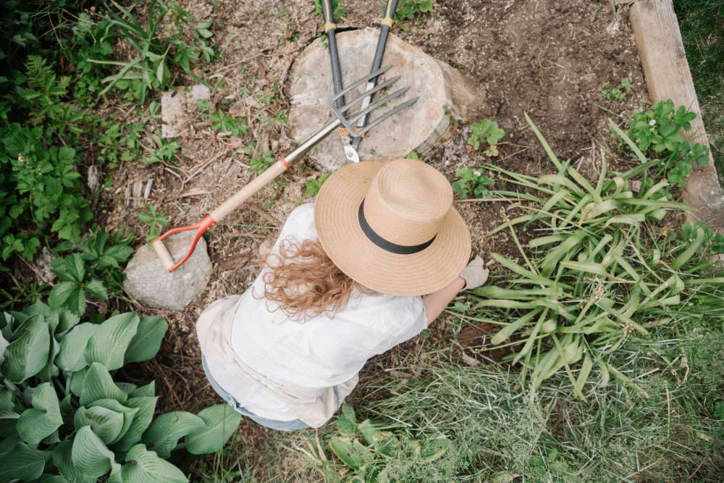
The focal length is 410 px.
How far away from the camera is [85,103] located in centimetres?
292

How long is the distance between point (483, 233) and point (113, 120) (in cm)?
264

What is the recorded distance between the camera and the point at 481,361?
2.54m

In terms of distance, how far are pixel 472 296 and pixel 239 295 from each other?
1422mm

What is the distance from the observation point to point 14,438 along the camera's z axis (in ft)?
6.61

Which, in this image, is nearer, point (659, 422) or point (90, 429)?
point (90, 429)

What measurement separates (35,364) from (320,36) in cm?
243

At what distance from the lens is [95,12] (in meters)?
2.96

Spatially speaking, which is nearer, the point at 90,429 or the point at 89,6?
the point at 90,429

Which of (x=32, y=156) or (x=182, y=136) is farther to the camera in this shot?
(x=182, y=136)

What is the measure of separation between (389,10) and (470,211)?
50.1 inches

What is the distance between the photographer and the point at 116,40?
9.82ft

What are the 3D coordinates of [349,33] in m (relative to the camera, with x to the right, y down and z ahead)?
(-0.08, -1.26, 2.50)

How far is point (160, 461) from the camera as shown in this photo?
1968 millimetres

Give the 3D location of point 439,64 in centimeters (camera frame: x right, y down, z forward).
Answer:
(47, -106, 248)

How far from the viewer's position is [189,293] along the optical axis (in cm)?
266

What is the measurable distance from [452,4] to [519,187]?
1268 mm

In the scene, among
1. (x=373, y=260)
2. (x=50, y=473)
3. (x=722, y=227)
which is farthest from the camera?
(x=722, y=227)

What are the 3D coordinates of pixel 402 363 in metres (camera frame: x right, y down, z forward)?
(0.25, 0.75, 2.57)

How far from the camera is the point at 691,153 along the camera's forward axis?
7.70 ft

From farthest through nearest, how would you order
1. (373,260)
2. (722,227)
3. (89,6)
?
(89,6), (722,227), (373,260)

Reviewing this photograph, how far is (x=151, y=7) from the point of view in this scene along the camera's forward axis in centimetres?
250

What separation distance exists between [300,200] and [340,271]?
41.6 inches
